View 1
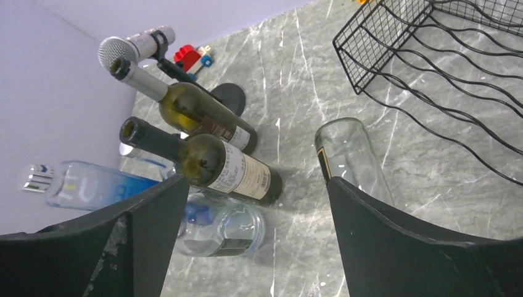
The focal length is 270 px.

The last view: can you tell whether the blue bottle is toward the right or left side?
left
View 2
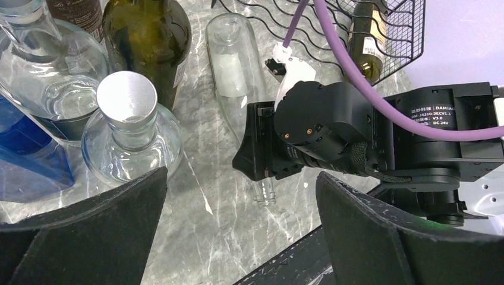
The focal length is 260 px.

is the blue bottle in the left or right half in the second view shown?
left
